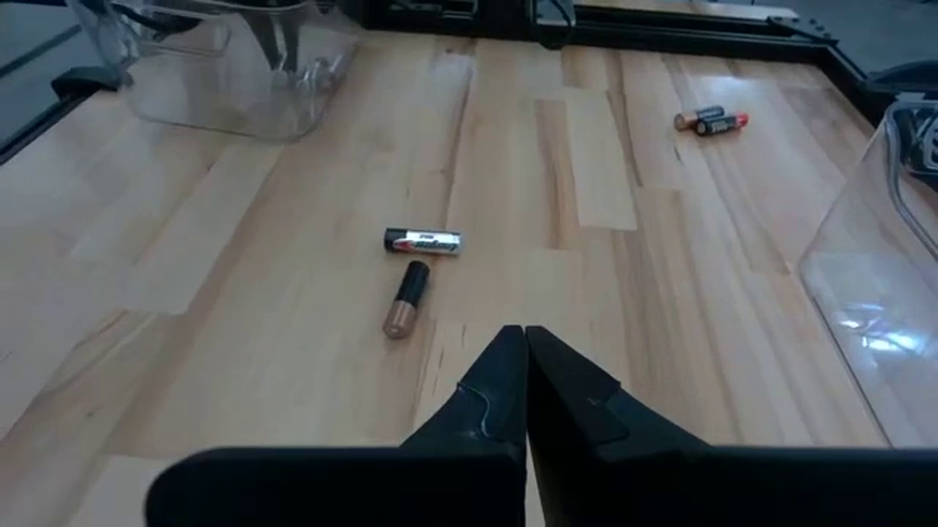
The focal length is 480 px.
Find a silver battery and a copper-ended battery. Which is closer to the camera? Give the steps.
Silver battery: pixel (422, 240), depth ≈ 29.9 cm
Copper-ended battery: pixel (406, 299), depth ≈ 26.8 cm
Compare the depths: 26.8 < 29.9
Closer to the camera: copper-ended battery
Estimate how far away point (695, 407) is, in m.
0.242
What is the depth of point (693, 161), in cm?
39.4
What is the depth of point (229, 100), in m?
0.383
